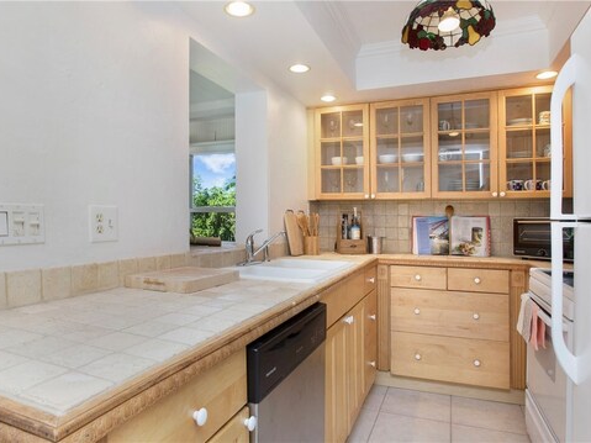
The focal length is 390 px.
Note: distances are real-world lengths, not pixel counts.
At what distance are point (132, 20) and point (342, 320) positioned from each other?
1518 millimetres

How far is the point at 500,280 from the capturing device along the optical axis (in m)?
2.58

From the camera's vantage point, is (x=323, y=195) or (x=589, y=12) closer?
(x=589, y=12)

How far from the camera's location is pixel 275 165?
2.61m

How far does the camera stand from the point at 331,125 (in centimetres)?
322

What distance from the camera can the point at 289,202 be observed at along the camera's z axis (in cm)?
285

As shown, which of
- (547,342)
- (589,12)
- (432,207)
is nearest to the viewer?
(589,12)

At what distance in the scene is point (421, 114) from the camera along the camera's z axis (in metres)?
2.99

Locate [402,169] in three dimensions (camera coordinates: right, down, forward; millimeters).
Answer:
(821, -398, 3052)

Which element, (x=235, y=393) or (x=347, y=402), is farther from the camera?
(x=347, y=402)

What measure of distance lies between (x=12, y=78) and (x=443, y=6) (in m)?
1.55

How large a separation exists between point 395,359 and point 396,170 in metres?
1.39

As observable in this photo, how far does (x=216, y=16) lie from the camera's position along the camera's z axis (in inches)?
68.5

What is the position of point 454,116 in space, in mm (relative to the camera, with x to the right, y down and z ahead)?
(1163, -769, 2928)

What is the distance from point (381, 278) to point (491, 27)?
65.5 inches

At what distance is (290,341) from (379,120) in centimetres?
233

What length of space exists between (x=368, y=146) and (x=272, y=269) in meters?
1.47

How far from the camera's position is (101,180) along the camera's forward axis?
4.33 feet

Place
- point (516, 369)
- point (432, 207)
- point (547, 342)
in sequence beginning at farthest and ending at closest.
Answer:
point (432, 207)
point (516, 369)
point (547, 342)

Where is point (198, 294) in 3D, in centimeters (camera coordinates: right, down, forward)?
(-32, 24, 126)

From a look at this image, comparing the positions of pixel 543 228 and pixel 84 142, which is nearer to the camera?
pixel 84 142

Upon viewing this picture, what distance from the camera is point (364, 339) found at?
2.35 meters

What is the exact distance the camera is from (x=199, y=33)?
1.81m
